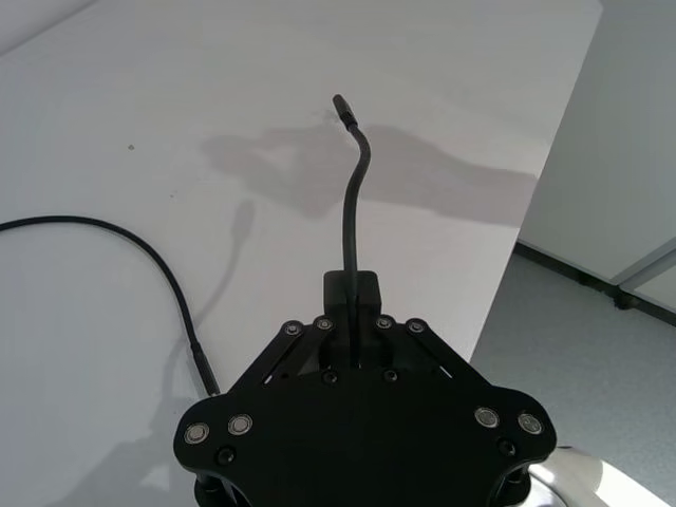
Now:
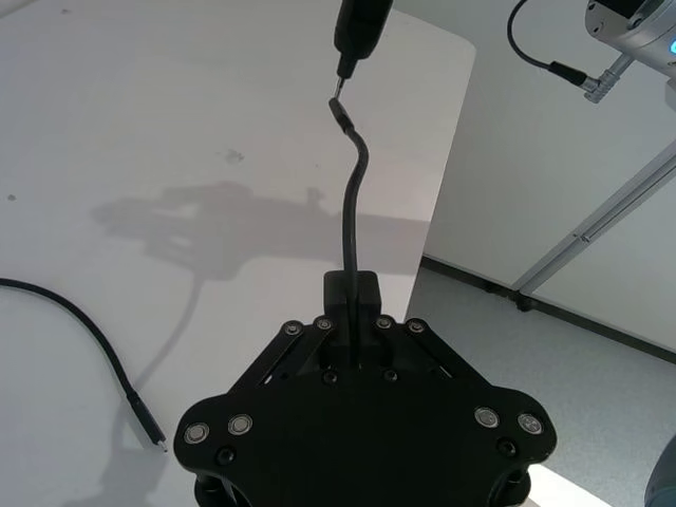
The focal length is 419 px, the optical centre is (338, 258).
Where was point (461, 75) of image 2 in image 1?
[578, 31]
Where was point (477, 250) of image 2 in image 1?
[574, 238]
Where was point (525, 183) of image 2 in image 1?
[642, 164]
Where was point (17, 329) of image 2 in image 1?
[103, 268]
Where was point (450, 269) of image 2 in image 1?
[540, 256]
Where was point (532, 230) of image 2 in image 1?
[644, 219]
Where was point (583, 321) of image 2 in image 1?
out of view
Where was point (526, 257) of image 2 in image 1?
[632, 249]
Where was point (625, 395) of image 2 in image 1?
out of view
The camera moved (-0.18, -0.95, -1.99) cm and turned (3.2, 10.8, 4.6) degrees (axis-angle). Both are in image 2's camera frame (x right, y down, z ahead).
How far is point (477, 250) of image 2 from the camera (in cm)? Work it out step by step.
In image 1: (574, 238)
Lens distortion: small
With the camera's turn undone = (574, 238) rotated by (-3.2, -10.8, -4.6) degrees = (477, 248)
Shift in y = 248 - 250 = -2 px, too small to triangulate
Depth by eye: about 131.3 cm
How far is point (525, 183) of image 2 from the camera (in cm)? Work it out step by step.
In image 1: (642, 164)
Lens distortion: small
With the camera's turn undone = (642, 164) rotated by (-3.2, -10.8, -4.6) degrees = (526, 178)
Shift in y = 178 - 183 = -5 px, too small to triangulate
Depth by eye: about 105.6 cm
